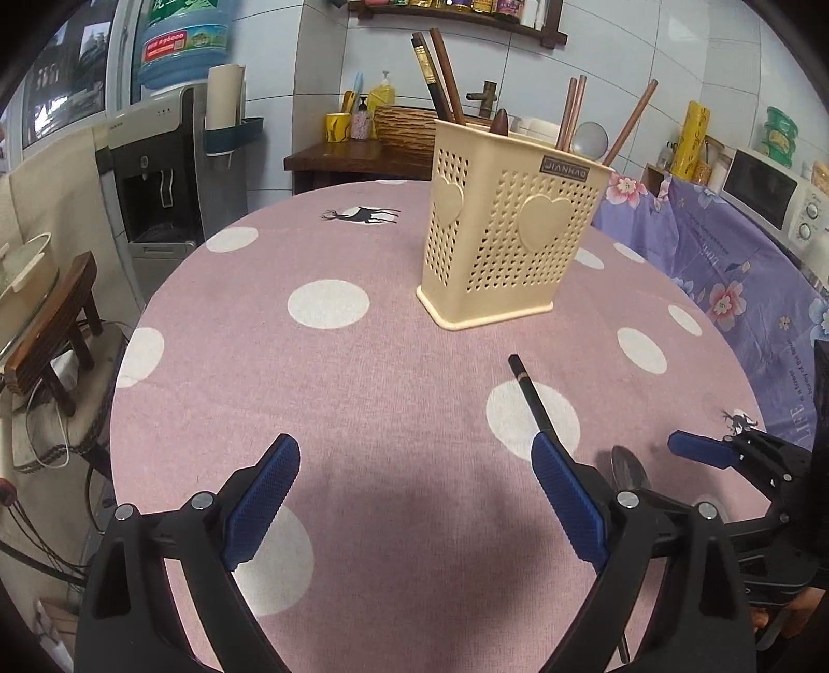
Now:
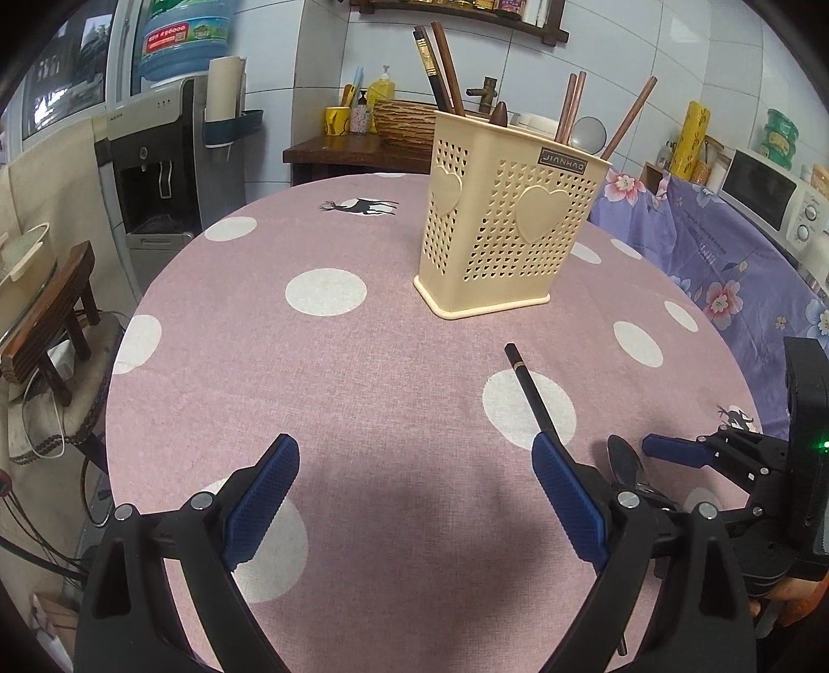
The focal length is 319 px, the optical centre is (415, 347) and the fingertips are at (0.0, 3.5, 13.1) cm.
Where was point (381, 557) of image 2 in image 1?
[387, 570]
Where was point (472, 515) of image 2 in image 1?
[477, 529]
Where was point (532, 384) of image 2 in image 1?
[535, 395]
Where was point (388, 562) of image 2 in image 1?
[394, 575]
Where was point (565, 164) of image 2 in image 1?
[567, 172]
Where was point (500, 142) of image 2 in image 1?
[501, 151]
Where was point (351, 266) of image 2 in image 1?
[354, 277]
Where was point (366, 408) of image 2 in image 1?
[370, 422]
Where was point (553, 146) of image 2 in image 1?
[555, 154]
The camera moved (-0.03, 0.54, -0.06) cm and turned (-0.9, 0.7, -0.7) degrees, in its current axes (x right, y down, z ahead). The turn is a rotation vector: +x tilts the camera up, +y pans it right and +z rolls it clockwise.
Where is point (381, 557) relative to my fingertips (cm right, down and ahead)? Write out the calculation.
Match in image 1: (387, 570)
Lens distortion: too large to triangulate
Depth by eye ≈ 12.8 cm
Right of the camera ≈ -1.7 cm
Down from the camera ≈ 10.1 cm
Offset = (right, down, depth) - fingertips = (-1.7, 10.1, 12.8) - (0.0, 3.5, 13.1) = (-1.7, 6.6, -0.3) cm
Between the fingers? no
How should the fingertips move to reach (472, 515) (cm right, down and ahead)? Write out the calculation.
Match in image 1: (477, 529)
Lens distortion: too large to triangulate
Depth by eye ≈ 14.9 cm
Right of the camera ≈ 3.0 cm
Down from the camera ≈ 8.9 cm
Offset = (right, down, depth) - fingertips = (3.0, 8.9, 14.9) - (0.0, 3.5, 13.1) = (3.0, 5.4, 1.8) cm
Between the fingers? no
